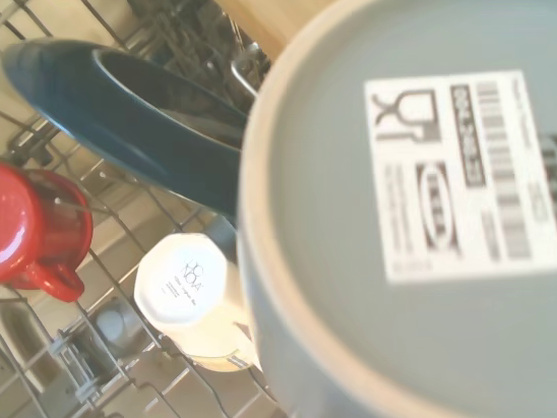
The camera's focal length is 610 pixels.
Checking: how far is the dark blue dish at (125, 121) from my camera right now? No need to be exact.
The camera is 31 centimetres from the dark blue dish at (125, 121).

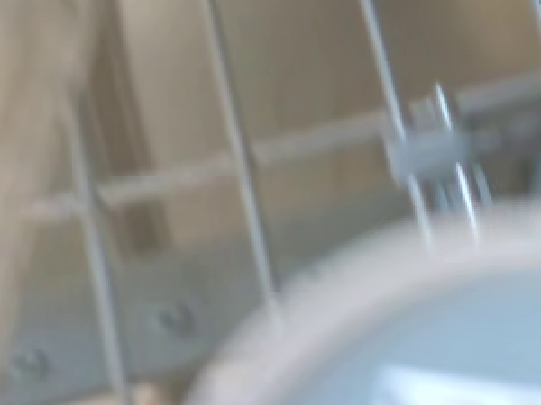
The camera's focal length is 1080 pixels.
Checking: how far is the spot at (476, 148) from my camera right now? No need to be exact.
The camera is 22 centimetres from the spot at (476, 148).

